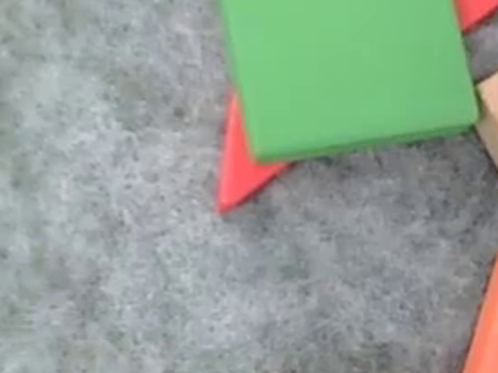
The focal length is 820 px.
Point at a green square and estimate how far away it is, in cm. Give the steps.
Location: (344, 42)
Opposite edges: (230, 43), (454, 7)
Size in the image = sqrt((454 - 230)^2 + (43 - 7)^2) = 227 px
Actual size ≈ 3.5 cm
Depth = focal length * actual size / size in the image = 820 * 3.5 / 227 = 12.6 cm
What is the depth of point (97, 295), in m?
0.129
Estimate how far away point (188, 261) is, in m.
0.133
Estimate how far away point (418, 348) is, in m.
0.140
